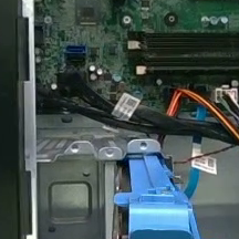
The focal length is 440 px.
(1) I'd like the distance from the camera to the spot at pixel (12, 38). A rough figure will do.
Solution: It's 210 mm away.
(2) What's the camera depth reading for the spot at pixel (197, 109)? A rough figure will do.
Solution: Approximately 348 mm.
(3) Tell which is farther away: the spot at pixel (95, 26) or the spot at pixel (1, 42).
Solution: The farther one is the spot at pixel (95, 26).
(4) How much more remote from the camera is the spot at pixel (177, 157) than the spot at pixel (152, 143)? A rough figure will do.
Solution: The gap is 106 mm.
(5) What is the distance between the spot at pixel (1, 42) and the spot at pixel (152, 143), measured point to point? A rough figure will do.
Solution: Estimated: 93 mm.
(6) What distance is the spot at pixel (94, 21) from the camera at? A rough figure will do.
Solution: The spot at pixel (94, 21) sits about 366 mm away.
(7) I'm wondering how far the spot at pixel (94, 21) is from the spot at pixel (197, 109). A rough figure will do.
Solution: It's about 112 mm.
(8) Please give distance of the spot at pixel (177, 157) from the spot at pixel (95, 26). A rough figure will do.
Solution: Around 129 mm.
